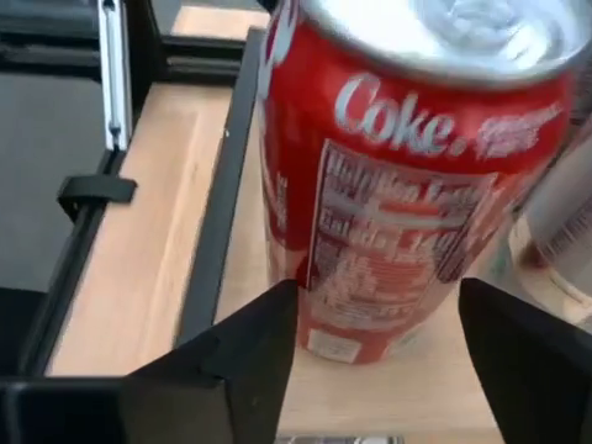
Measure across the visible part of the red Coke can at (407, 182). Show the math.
Physical span ≈ 5.6 cm
Edge pixels: (264, 182), (532, 182)
Span in pixels = 532 − 264 = 268 px
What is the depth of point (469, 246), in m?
0.090
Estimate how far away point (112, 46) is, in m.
0.374
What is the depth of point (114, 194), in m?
0.349
